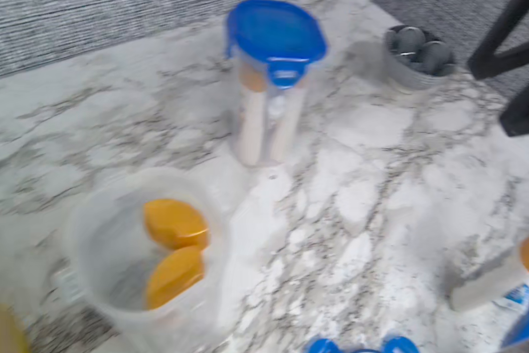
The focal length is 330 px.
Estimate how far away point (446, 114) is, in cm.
51.7
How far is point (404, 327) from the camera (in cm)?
31.8
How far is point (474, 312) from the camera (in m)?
0.344
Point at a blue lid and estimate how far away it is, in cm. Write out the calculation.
Location: (273, 30)
Edge pixels: (230, 11), (313, 62)
Apparent size = √((313 − 230)² + (62 − 11)²) = 97 px
Physical size ≈ 8.1 cm
Distance from the camera = focal length × physical size / apparent size = 330 × 8.1 / 97 = 27.6 cm
